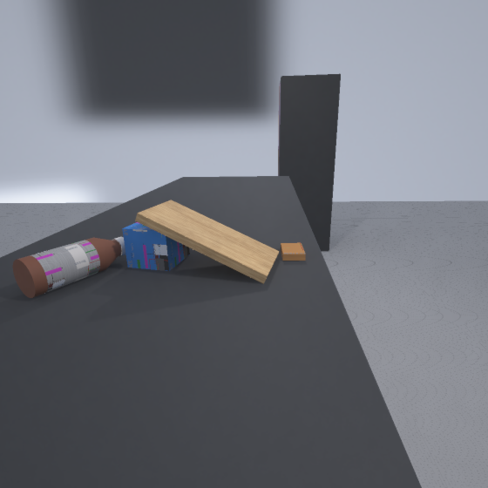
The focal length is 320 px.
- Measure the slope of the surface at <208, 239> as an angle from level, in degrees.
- 23 degrees
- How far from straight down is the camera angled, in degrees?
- 72 degrees
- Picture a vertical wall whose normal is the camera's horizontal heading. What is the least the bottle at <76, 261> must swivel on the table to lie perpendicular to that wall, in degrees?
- 33 degrees
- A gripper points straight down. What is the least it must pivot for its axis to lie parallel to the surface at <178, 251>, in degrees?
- 0 degrees
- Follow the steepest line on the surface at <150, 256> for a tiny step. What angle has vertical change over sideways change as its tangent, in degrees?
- 90 degrees
